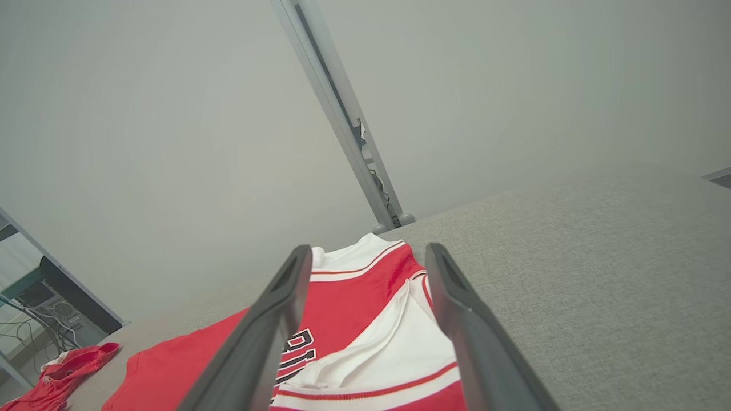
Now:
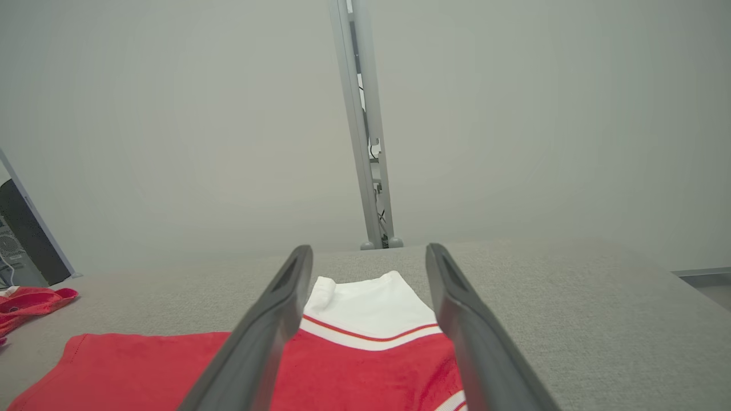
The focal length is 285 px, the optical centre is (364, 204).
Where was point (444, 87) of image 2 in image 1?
[412, 43]
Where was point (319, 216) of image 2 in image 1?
[325, 211]
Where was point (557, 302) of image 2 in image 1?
[574, 247]
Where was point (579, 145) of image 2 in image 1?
[576, 63]
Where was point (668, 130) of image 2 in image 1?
[672, 18]
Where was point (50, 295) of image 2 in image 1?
[95, 353]
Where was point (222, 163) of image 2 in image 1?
[218, 186]
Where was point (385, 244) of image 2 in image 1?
[396, 223]
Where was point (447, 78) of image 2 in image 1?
[413, 33]
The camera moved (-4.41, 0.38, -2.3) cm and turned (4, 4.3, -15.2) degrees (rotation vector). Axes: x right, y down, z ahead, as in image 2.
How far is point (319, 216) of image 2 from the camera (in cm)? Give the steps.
In image 1: (325, 211)
Lens distortion: small
Without the rotation = (325, 211) rotated by (-4, -4.3, 15.2) degrees = (300, 217)
Disparity in x = 300 - 319 = -19 px
Pixels from centre = 300 - 364 = -64 px
Depth = (focal length · move right - pixels from centre · move ahead) / disparity = (285 · (-4.41) - (-64) · (-2.3)) / (-19) = (-1256.85 - 147.2) / (-19) = -1404.05 / (-19) = 73.9 cm
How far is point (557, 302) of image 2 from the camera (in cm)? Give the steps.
In image 1: (574, 247)
Lens distortion: small
Without the rotation = (574, 247) rotated by (-4, -4.3, 15.2) degrees = (526, 314)
Disparity in x = 526 - 557 = -31 px
Pixels from centre = 526 - 364 = 162 px
Depth = (focal length · move right - pixels from centre · move ahead) / disparity = (285 · (-4.41) - 162 · (-2.3)) / (-31) = (-1256.85 - (-372.6)) / (-31) = -884.25 / (-31) = 28.5 cm
